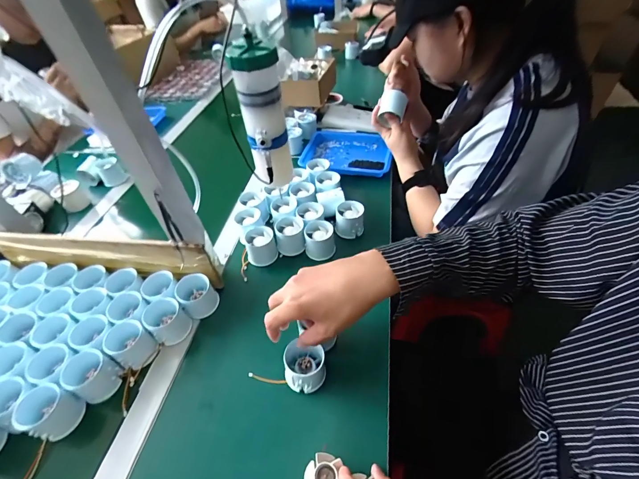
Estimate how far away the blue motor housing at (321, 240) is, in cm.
56.6
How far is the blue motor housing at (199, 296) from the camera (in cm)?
50.6
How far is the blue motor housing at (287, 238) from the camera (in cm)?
57.8
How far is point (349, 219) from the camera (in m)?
0.574
